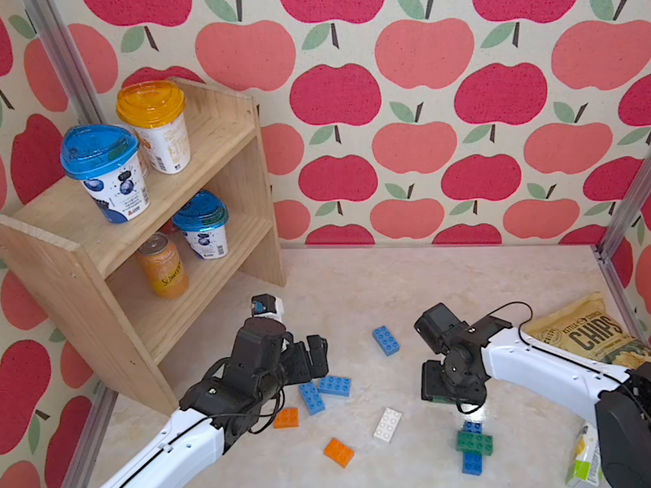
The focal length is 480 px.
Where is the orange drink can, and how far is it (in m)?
(164, 268), 0.799 m
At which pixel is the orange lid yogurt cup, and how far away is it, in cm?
(154, 107), 66.3 cm
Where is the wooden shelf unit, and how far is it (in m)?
(142, 297), 0.858 m
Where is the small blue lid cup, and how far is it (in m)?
(202, 218), 0.849 m
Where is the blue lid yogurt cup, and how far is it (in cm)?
(110, 167), 59.6 cm
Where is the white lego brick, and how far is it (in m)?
(386, 430), 0.911 m
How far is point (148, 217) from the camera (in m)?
0.678
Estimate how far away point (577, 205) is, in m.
1.182
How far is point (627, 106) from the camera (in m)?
0.988
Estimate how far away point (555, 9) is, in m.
0.854
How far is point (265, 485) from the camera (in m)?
0.865
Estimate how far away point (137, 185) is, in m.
0.648
